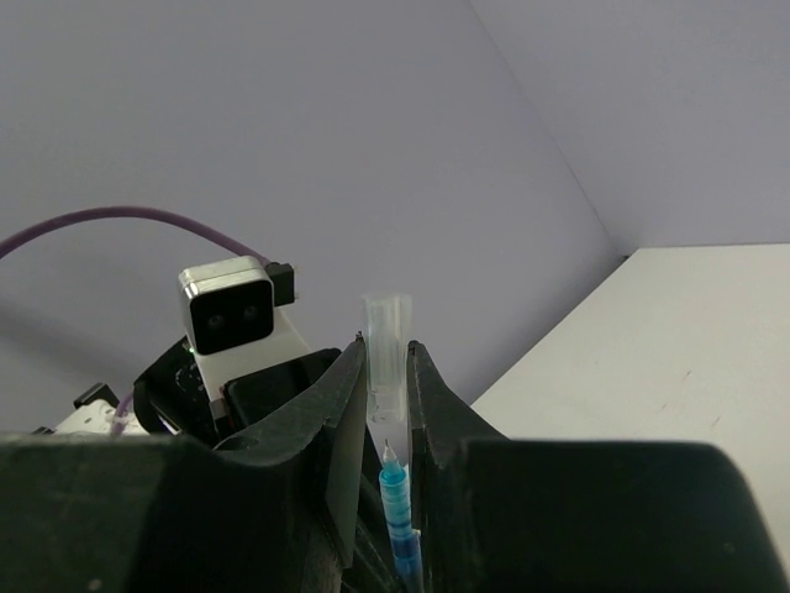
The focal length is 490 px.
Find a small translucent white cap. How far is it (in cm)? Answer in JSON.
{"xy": [388, 309], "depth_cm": 14.4}
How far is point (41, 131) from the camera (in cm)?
62.7
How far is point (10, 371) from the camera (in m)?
0.63
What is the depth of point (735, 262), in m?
0.69
